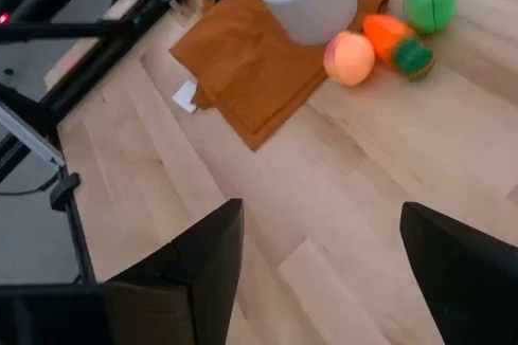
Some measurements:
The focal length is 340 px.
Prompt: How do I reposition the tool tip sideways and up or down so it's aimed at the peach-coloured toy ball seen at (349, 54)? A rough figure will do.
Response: right by 49mm, then up by 33mm

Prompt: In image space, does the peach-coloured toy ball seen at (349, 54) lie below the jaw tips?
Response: no

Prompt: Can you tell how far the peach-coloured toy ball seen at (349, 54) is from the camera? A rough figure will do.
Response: 328mm

